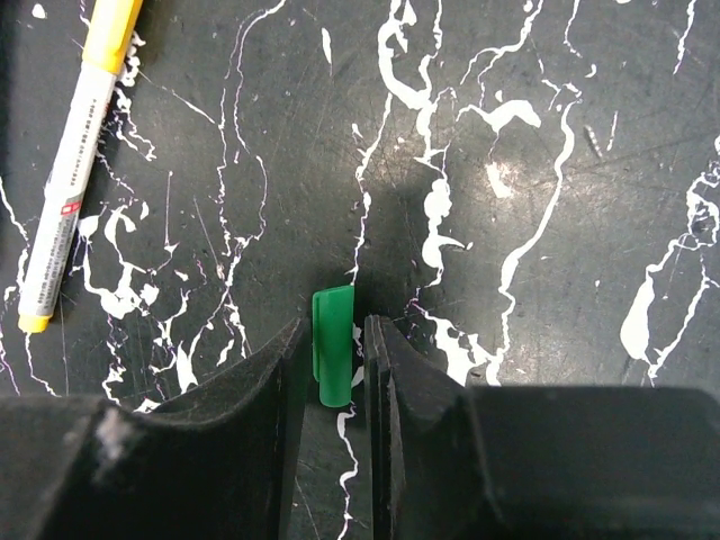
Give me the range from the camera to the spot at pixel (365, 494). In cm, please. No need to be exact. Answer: 17 cm
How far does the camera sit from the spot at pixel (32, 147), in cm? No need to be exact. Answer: 16 cm
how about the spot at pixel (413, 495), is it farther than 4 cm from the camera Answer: yes
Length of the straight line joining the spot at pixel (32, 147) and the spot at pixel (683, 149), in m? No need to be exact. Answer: 0.22 m
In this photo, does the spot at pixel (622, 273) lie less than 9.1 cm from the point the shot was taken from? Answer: no
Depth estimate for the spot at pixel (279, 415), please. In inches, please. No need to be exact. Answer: 3 in
